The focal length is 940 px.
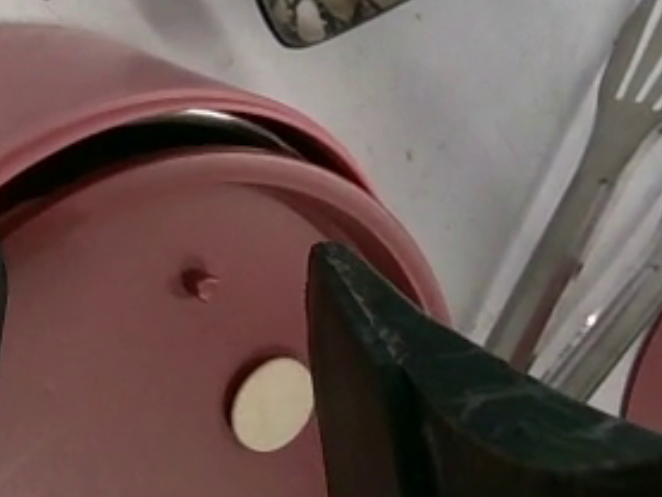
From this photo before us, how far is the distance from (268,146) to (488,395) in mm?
109

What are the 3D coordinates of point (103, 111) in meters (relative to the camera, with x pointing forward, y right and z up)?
(0.154, -0.038, 0.023)

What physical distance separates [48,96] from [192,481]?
8.6 cm

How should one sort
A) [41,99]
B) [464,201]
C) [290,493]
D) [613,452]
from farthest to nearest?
[464,201], [290,493], [41,99], [613,452]

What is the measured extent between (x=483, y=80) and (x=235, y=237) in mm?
172

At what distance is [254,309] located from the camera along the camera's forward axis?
0.645ft

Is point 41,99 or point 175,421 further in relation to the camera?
point 175,421

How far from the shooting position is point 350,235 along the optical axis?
0.681 feet

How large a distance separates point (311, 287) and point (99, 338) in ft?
0.172

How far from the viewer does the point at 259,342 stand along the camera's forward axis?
0.200m

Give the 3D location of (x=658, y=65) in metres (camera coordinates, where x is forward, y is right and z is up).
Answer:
(0.370, 0.122, 0.070)

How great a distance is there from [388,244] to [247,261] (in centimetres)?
3.3

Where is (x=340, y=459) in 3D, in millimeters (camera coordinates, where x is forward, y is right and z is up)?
(115, 1, -25)

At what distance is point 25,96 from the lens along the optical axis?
0.525 feet

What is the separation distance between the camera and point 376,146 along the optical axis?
308 mm

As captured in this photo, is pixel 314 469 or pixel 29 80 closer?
pixel 29 80

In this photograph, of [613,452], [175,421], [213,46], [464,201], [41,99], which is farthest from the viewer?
[464,201]

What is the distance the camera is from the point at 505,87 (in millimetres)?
344

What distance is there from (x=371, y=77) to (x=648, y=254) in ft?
0.681

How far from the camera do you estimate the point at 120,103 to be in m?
0.156

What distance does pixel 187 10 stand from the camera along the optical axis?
23.7 centimetres

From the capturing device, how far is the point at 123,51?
208 mm

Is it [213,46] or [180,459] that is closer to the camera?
[180,459]
